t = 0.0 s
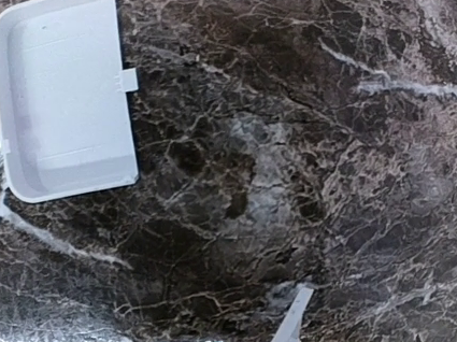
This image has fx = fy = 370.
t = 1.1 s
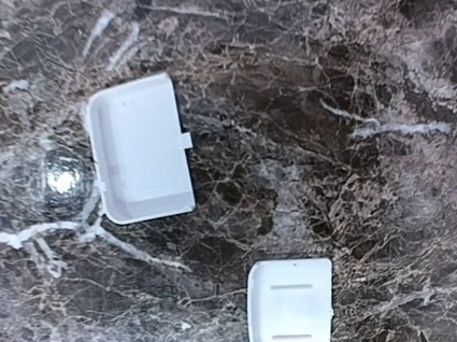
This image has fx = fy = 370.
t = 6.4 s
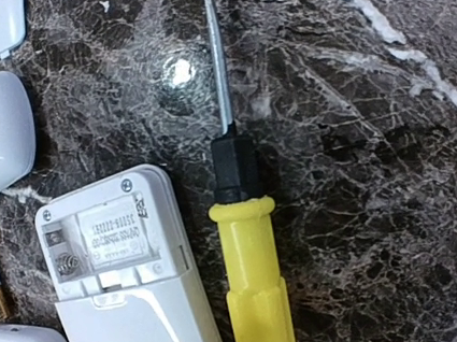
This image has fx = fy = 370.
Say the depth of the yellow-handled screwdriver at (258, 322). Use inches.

Approx. 3.8 inches.

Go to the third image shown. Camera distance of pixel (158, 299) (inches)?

Approx. 4.1 inches.

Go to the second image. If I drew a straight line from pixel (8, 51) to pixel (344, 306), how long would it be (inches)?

Approx. 8.0 inches.

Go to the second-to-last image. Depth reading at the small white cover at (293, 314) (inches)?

Approx. 5.6 inches.

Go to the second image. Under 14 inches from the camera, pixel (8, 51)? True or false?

True.

